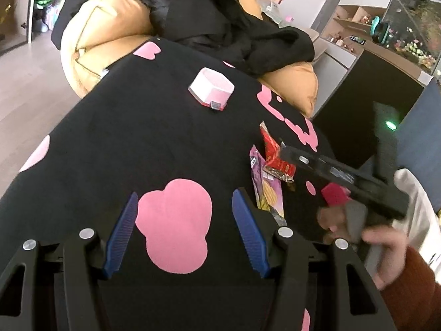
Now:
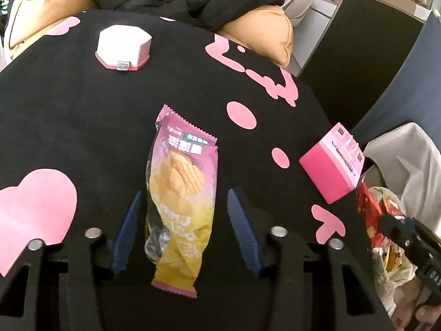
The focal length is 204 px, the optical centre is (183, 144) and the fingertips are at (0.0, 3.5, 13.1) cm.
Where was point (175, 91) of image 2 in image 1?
[249, 133]
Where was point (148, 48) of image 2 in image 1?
[230, 94]
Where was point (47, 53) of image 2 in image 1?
[147, 77]
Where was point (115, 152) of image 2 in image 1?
[227, 174]
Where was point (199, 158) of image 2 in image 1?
[273, 183]
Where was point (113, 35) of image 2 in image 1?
[209, 78]
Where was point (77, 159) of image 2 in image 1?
[205, 175]
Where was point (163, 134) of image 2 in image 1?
[258, 164]
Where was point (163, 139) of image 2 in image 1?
[258, 168]
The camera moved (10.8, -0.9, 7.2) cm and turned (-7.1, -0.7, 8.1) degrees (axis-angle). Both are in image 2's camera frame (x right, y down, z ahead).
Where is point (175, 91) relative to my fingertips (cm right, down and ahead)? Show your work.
In image 1: (249, 133)
Lens distortion: small
With the camera's turn undone = (249, 133) rotated by (7.1, 0.7, -8.1) degrees = (249, 98)
Disparity in x = 249 - 175 = 74 px
Pixels from centre = 249 - 183 = 66 px
Depth = (focal length · move right - pixels from centre · move ahead) / disparity = (204 · 10.8 - 66 · 7.2) / 74 = (2203.2 - 475.2) / 74 = 1728 / 74 = 23.4 cm
Right of the camera ≈ -1.0 cm
Down from the camera ≈ -6.3 cm
Offset = (right, down, depth) - fingertips = (-1.0, -6.3, 23.4) - (0.0, 3.5, 13.1) = (-1.0, -9.8, 10.3) cm
Would closing now pinch that exact spot? no
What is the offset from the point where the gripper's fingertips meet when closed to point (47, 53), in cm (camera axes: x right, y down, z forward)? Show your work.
In image 1: (147, 77)
Lens distortion: too large to triangulate
Depth ≈ 19.8 cm
Right of the camera ≈ -17.3 cm
Down from the camera ≈ -11.6 cm
Offset = (right, down, depth) - fingertips = (-17.3, -11.6, 19.8) - (0.0, 3.5, 13.1) = (-17.3, -15.1, 6.7) cm
Would closing now pinch that exact spot? no
